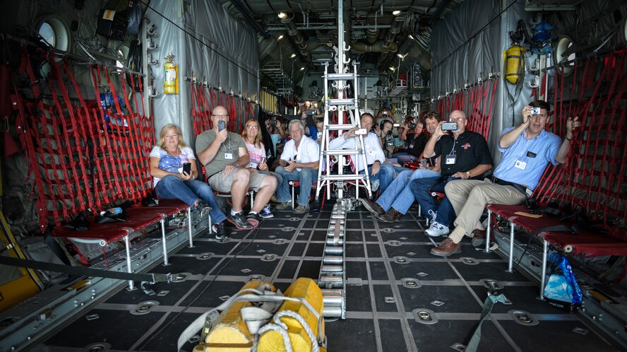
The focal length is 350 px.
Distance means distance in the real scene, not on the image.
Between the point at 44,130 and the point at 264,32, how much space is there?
624 centimetres

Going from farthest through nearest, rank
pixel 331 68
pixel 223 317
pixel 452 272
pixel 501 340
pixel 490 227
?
pixel 331 68, pixel 490 227, pixel 452 272, pixel 501 340, pixel 223 317

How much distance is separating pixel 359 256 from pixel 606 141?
2.22 m

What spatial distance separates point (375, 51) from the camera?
12930 millimetres

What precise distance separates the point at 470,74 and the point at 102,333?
5.95m

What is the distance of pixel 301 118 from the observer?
27.7 ft

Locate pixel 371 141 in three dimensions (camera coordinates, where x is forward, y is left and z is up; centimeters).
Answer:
(560, -92, 55)

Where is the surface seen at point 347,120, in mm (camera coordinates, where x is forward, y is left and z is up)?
(6043, -586, 948)

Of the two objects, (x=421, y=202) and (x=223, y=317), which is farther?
(x=421, y=202)

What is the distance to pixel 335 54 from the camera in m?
6.00

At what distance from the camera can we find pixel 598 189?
284 centimetres

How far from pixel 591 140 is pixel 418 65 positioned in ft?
26.4

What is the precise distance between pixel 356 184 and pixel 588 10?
3.29 metres

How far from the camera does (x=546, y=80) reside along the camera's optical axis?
3908mm

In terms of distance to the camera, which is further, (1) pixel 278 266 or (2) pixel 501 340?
(1) pixel 278 266

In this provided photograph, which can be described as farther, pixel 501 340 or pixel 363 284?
pixel 363 284

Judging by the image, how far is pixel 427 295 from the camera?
2486 millimetres

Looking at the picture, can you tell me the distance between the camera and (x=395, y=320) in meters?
2.14

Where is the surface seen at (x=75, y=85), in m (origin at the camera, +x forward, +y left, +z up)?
(3.12, 2.10, 0.79)

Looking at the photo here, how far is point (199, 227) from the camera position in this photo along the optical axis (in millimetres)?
4258

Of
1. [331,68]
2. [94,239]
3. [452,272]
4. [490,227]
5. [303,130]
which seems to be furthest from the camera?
[331,68]

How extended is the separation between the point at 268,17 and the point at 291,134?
3.72 meters

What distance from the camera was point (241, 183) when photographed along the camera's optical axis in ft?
14.3
